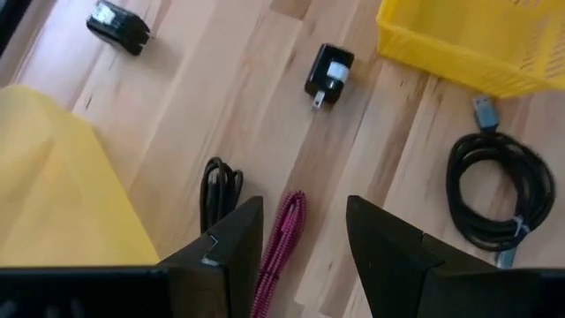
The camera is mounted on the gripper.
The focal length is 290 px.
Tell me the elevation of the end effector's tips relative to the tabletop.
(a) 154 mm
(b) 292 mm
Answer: a
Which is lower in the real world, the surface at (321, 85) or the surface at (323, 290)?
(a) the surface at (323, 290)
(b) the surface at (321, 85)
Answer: a
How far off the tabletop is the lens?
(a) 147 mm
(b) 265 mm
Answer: b
